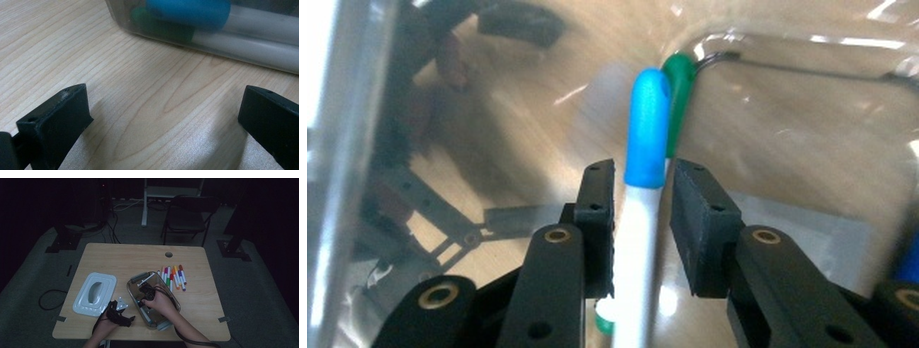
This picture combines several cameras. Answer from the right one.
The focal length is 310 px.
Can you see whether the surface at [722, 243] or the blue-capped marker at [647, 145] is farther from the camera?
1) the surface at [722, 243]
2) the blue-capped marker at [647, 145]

2

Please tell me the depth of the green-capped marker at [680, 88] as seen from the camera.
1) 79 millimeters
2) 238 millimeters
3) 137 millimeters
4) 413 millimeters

3

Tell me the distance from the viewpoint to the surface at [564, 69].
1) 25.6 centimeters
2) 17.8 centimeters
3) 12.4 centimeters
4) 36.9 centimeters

2

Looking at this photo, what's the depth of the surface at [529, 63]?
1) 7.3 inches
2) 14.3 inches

1

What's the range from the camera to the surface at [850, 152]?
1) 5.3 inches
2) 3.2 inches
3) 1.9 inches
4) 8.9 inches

1

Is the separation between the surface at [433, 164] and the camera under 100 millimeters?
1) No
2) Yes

1

